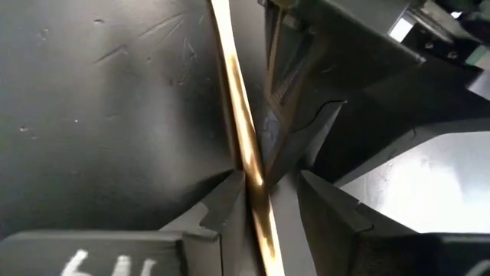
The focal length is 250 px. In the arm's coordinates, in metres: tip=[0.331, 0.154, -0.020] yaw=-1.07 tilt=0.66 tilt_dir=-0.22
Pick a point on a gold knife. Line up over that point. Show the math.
Gold knife: pixel (244, 146)
Going straight down, the gripper lands at: (271, 181)
Error right in the image ~ -0.011 m
Error up in the image ~ 0.015 m
Image right, in the arm's axes = (cos(yaw), sin(yaw)) = (cos(-1.07), sin(-1.07)) = (0.480, -0.877)
Image up, in the arm's axes = (-sin(yaw), cos(yaw)) = (0.877, 0.480)
Move = error right * image right + error up * image up = -0.011 * (0.480, -0.877) + 0.015 * (0.877, 0.480) = (0.008, 0.017) m
Target = tip + move = (0.331, 0.154) + (0.008, 0.017) = (0.339, 0.171) m
Length of the move = sqrt(0.008**2 + 0.017**2) = 0.019 m
Lined up before moving (within 0.02 m)? 0.019 < 0.02, so yes
